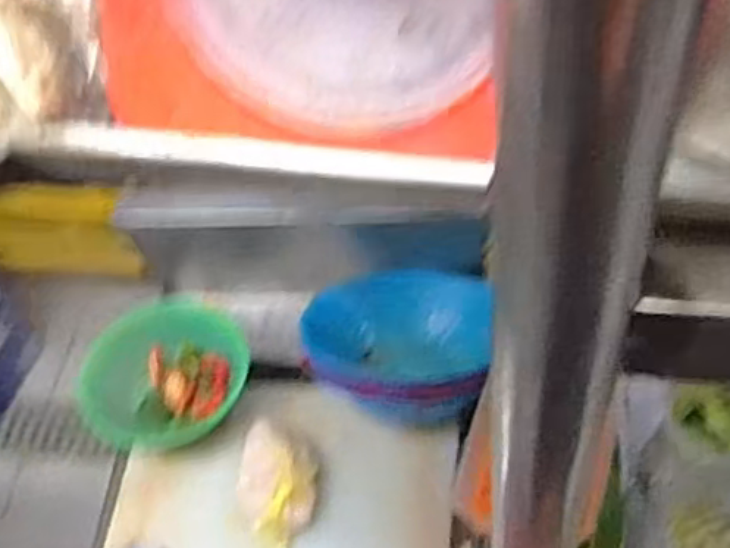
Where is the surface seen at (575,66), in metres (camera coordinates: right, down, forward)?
(0.038, -0.036, 0.155)

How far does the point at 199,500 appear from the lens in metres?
0.842

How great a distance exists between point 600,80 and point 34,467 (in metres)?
1.801

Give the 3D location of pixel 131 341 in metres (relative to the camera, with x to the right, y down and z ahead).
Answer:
(-0.244, 0.076, 0.913)

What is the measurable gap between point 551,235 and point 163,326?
0.769 m

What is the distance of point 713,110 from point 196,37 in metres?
0.144

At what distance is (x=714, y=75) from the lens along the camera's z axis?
0.231 meters

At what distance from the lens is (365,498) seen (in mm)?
811

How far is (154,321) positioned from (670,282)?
29.73 inches

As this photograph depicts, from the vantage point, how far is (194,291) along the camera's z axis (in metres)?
1.033

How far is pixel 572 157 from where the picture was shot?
17.2 centimetres

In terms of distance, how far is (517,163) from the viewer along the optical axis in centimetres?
17.8

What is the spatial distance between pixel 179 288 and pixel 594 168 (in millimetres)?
918

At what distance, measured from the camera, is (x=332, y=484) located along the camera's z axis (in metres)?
0.823

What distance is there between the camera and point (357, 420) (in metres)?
0.848

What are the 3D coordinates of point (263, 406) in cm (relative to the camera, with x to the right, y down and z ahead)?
(-10.4, 14.1, 88.5)

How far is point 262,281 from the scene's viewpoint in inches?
43.31
